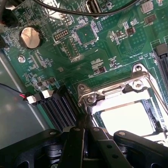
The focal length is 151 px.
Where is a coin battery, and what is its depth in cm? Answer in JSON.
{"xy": [31, 37], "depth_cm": 14.3}
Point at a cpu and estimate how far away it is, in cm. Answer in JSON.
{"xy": [128, 118], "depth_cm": 14.6}
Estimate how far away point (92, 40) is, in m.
0.134
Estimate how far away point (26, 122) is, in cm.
16.4
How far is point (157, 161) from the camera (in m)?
0.080
